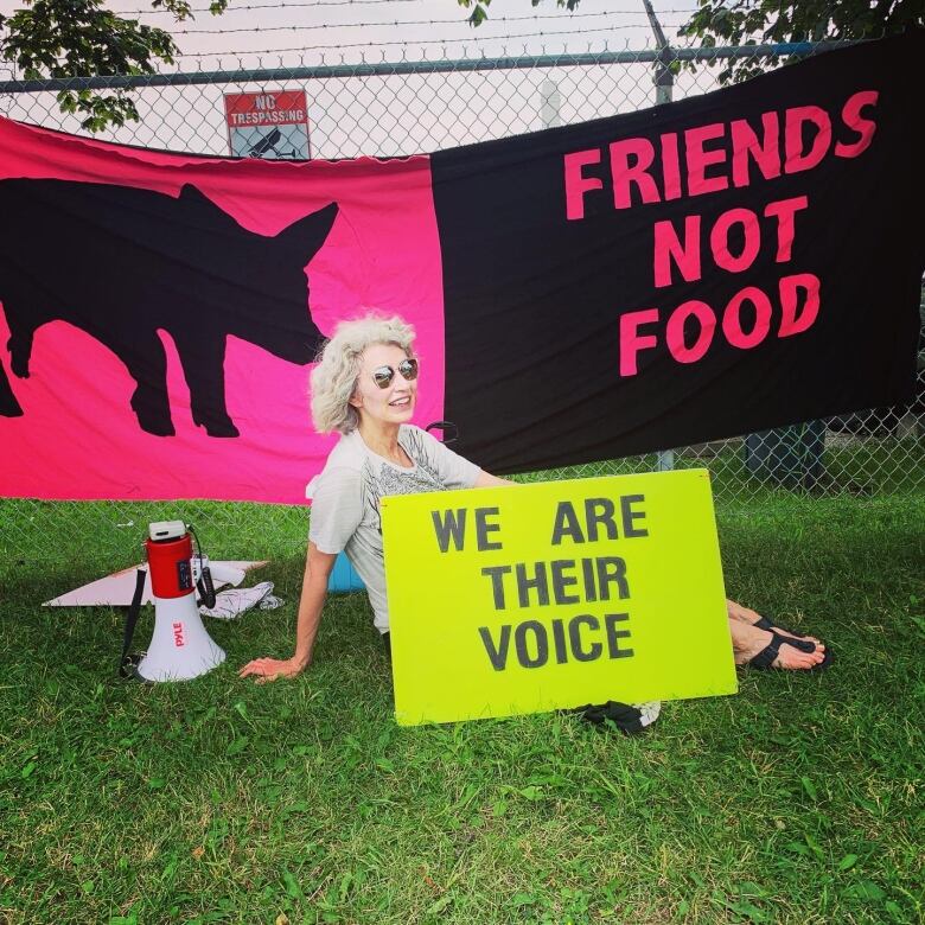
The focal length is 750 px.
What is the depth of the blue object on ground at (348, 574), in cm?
342.6
